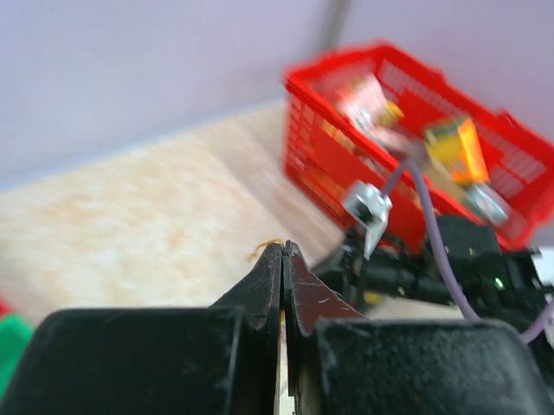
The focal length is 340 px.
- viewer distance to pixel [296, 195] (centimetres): 73
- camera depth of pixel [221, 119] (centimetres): 84
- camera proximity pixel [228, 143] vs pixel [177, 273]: pixel [177, 273]
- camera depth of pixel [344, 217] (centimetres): 66
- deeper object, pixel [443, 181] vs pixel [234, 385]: pixel [443, 181]
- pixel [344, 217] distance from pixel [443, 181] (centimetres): 19
